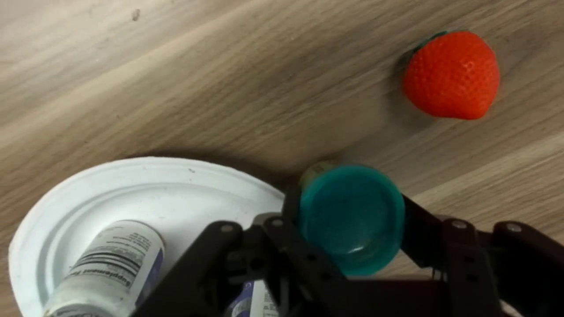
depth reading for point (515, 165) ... 22 cm.
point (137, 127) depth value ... 20 cm.
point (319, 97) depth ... 20 cm.
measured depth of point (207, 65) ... 19 cm.
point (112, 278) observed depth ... 18 cm.
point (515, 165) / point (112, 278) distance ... 27 cm.
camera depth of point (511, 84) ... 20 cm.
